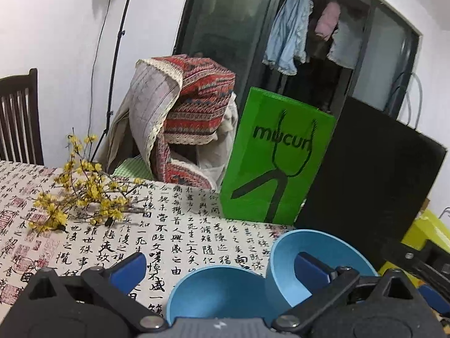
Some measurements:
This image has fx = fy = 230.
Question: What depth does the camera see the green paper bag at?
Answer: roughly 0.463 m

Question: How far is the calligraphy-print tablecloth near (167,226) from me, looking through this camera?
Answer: roughly 0.450 m

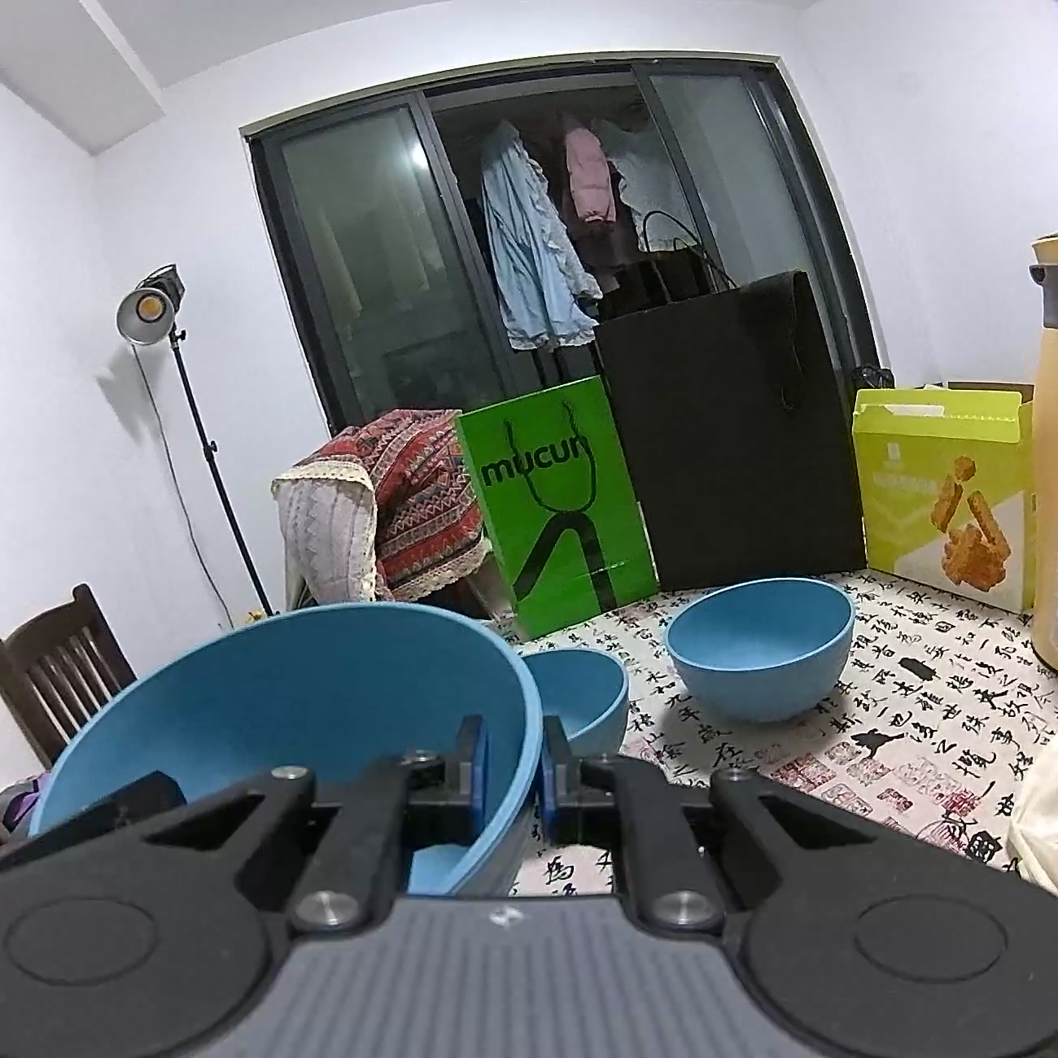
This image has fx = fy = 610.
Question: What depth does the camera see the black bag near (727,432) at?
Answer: roughly 0.627 m

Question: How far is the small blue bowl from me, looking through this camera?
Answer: roughly 0.488 m

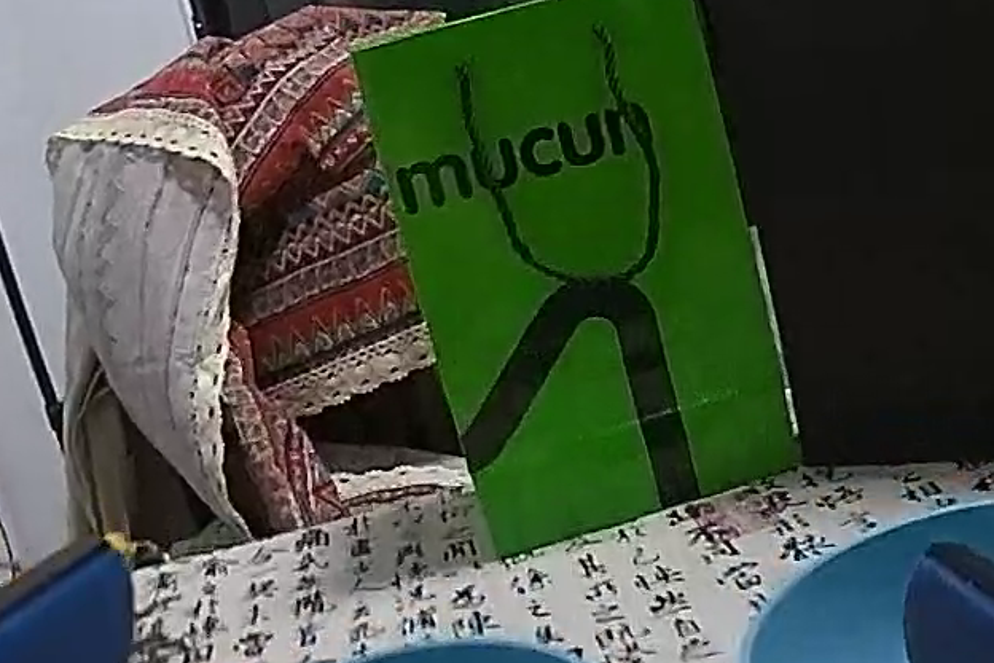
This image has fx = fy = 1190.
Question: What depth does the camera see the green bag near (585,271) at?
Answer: roughly 0.601 m

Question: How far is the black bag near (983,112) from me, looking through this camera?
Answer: roughly 0.523 m

